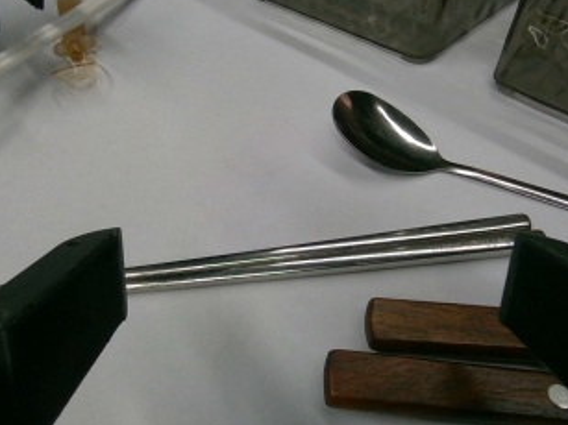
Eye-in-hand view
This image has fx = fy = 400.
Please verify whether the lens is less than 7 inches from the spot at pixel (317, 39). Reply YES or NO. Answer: NO
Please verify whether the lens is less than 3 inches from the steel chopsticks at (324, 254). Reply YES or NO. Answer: NO
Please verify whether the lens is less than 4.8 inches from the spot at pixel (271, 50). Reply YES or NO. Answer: NO
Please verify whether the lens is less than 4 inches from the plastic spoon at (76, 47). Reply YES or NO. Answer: NO
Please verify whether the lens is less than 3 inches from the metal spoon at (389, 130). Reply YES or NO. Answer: NO
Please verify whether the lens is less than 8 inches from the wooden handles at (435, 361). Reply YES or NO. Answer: YES
